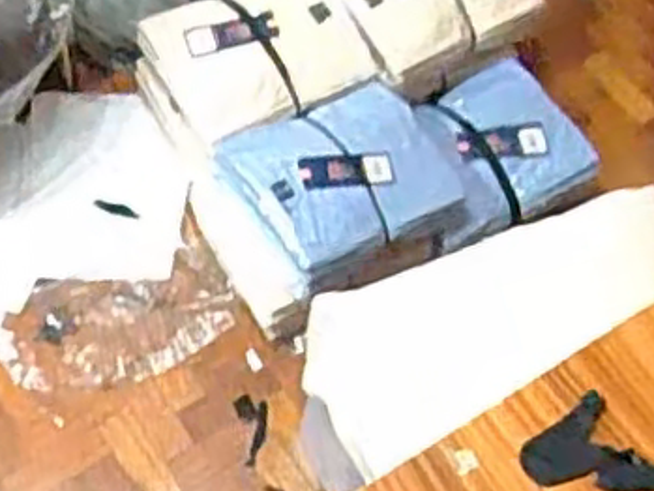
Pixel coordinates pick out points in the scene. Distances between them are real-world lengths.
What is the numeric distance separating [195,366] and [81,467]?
18.7 cm

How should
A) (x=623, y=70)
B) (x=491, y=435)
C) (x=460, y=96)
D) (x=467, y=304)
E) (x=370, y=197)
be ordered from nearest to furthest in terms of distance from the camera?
(x=491, y=435) → (x=467, y=304) → (x=370, y=197) → (x=460, y=96) → (x=623, y=70)

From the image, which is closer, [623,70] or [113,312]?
[113,312]

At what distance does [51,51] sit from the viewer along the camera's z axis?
1.300 metres

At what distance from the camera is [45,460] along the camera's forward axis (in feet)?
4.411

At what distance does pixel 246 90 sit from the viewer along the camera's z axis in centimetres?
143.0

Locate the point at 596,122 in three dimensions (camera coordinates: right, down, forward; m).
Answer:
(0.405, -0.185, 1.693)

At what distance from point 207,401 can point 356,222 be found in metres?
0.295

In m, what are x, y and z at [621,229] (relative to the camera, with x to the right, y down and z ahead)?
(0.286, -0.016, 1.101)

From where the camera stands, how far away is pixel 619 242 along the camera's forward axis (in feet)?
3.612

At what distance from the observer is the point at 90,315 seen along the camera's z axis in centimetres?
141.5

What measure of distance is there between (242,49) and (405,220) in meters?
0.313

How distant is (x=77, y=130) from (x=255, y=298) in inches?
14.29

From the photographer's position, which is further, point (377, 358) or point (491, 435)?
point (377, 358)

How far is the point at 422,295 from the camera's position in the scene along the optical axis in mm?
1113

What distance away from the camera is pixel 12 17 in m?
1.254

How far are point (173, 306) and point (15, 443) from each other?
257 mm

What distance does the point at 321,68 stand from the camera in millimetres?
1443

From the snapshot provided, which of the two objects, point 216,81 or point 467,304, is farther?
point 216,81

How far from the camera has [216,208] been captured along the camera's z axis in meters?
1.460

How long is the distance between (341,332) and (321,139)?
0.337 meters

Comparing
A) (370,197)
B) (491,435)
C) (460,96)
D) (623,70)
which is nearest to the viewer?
(491,435)

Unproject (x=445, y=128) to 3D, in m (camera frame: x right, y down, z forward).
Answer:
(0.158, -0.157, 1.500)
